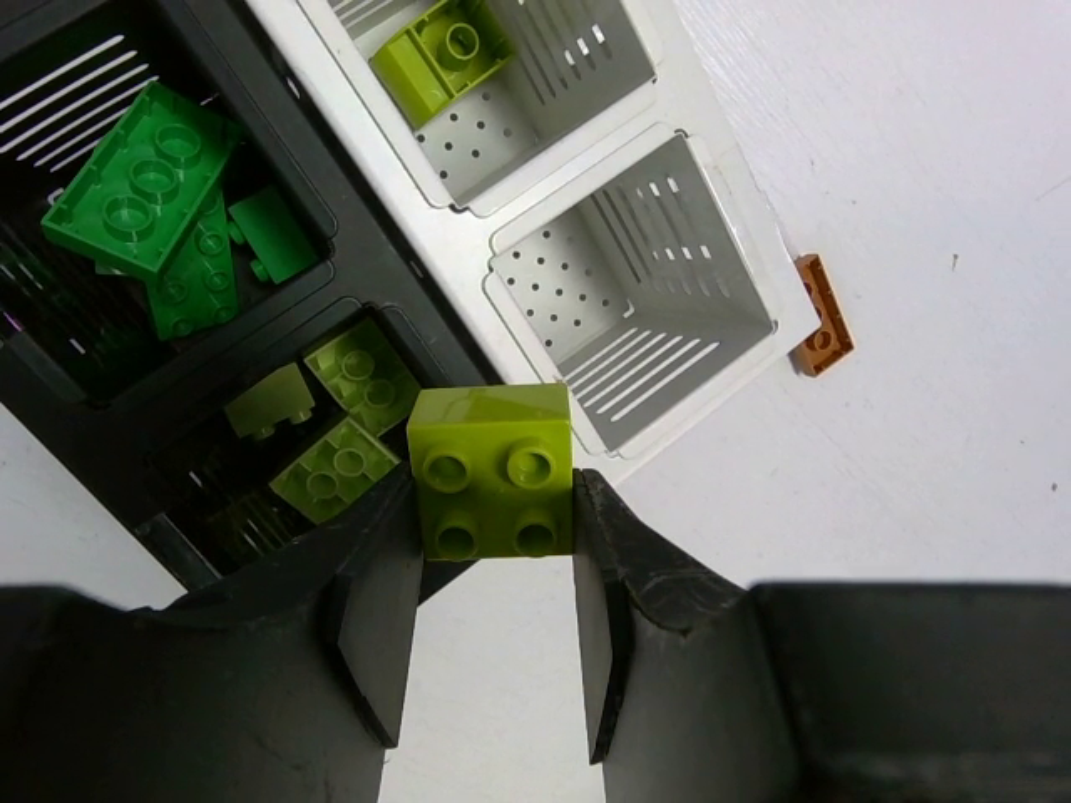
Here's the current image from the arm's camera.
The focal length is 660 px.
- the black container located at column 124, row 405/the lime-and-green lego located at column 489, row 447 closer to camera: The lime-and-green lego.
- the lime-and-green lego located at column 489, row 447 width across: 1.2 in.
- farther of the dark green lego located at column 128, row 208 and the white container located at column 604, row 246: The white container.
